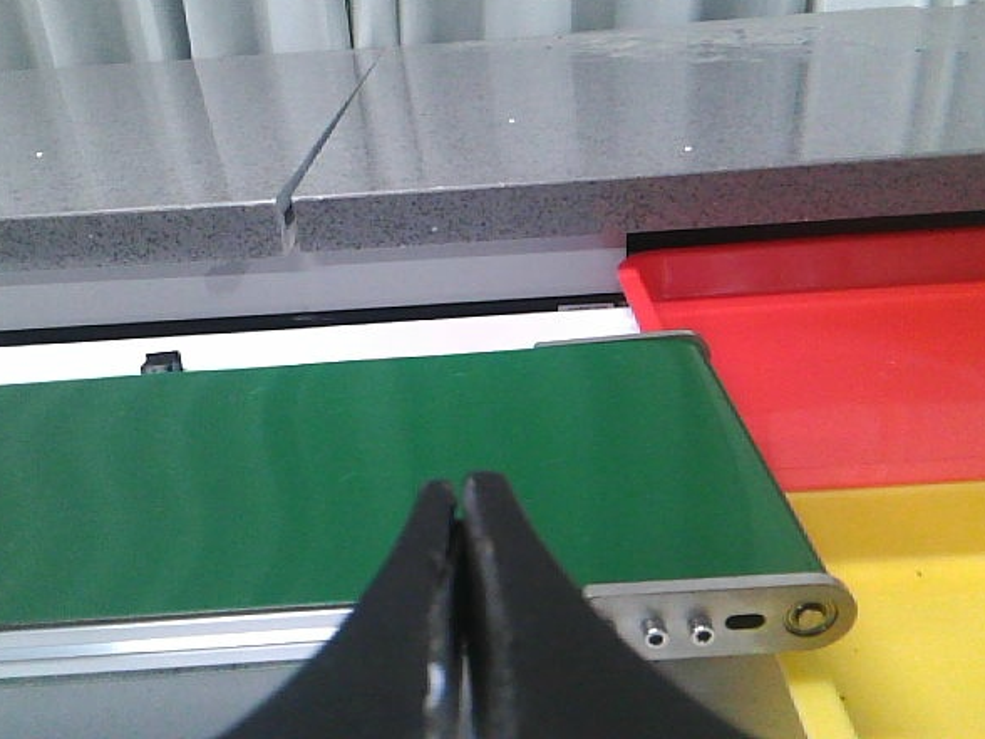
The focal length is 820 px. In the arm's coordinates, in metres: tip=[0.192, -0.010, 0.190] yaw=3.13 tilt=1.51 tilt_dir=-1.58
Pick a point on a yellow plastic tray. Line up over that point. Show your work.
Yellow plastic tray: at (912, 676)
Going straight down, the gripper lands: below the picture
Error right in the picture ~ 0.146 m
Error up in the picture ~ 0.123 m
Picture right, in the arm's axes = (cos(yaw), sin(yaw)) = (cos(3.13), sin(3.13)) = (-1.000, 0.012)
Picture up, in the arm's axes = (-sin(yaw), cos(yaw)) = (-0.012, -1.000)
Move = error right * picture right + error up * picture up = 0.146 * (-1.000, 0.012) + 0.123 * (-0.012, -1.000) = (-0.147, -0.121) m
Goal = tip + move = (0.192, -0.010) + (-0.147, -0.121) = (0.045, -0.131) m
Length of the move = sqrt((-0.147)**2 + (-0.121)**2) = 0.190 m
Lined up to begin with (within 0.02 m)? 0.190 >= 0.02, so no
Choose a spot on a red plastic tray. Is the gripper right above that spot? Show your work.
Red plastic tray: at (851, 344)
Going straight down, the gripper lands: below the picture
Error right in the picture ~ 0.221 m
Error up in the picture ~ 0.354 m
Picture right, in the arm's axes = (cos(yaw), sin(yaw)) = (cos(3.13), sin(3.13)) = (-1.000, 0.012)
Picture up, in the arm's axes = (-sin(yaw), cos(yaw)) = (-0.012, -1.000)
Move = error right * picture right + error up * picture up = 0.221 * (-1.000, 0.012) + 0.354 * (-0.012, -1.000) = (-0.225, -0.351) m
Goal = tip + move = (0.192, -0.010) + (-0.225, -0.351) = (-0.033, -0.361) m
Length of the move = sqrt((-0.225)**2 + (-0.351)**2) = 0.417 m
Lined up (within 0.02 m)? 0.417 >= 0.02, so no
